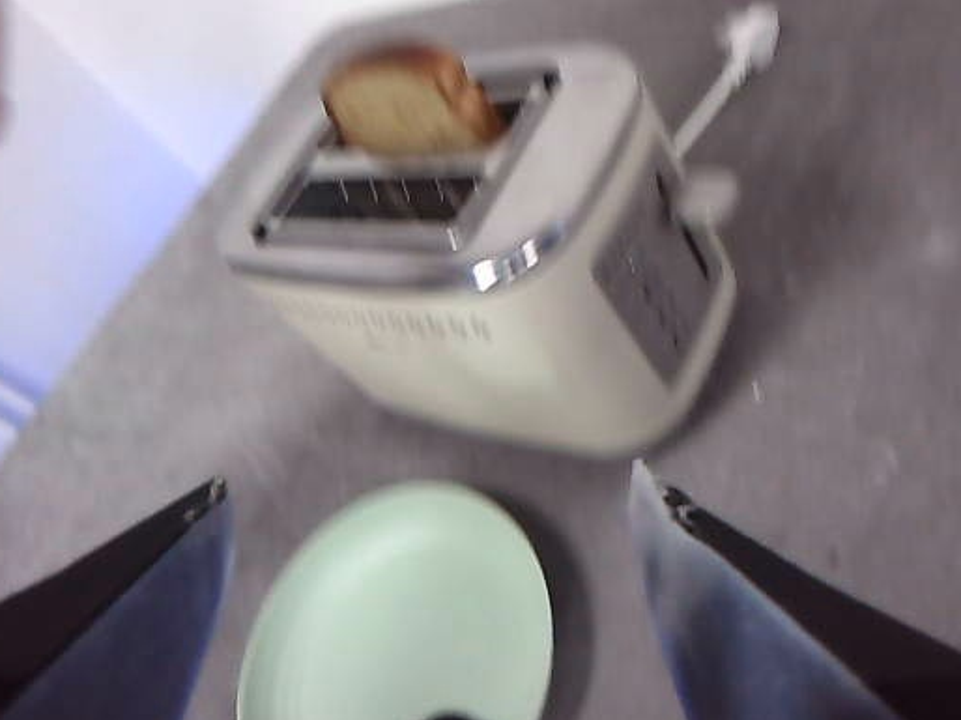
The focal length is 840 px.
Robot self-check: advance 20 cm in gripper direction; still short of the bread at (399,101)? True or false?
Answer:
True.
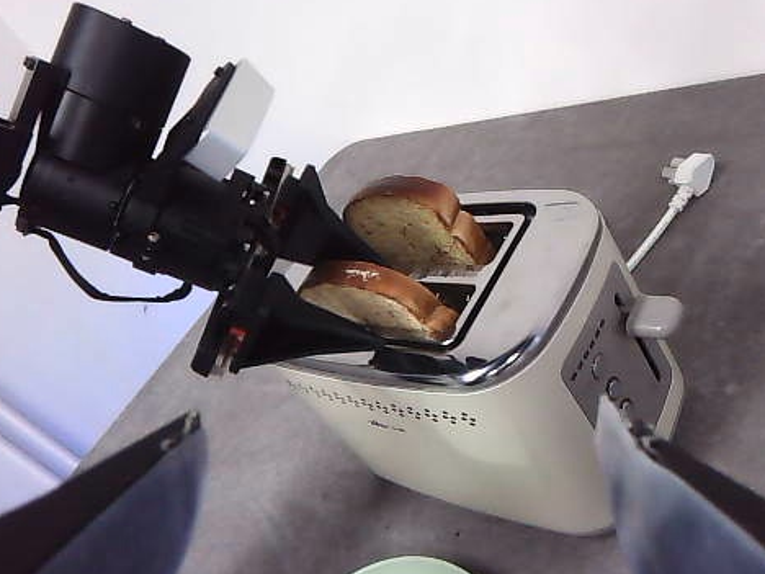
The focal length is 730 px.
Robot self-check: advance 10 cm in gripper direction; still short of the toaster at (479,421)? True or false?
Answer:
True.
